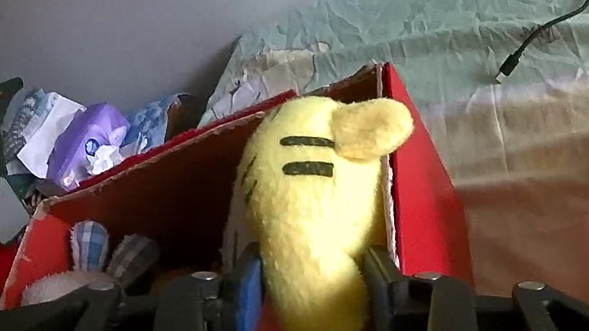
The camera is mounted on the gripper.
Left/right direction to push the red box @ (170,193) to the yellow tiger plush: right.
Compared with the yellow tiger plush, the red box @ (170,193) is, in distance from the camera, farther.
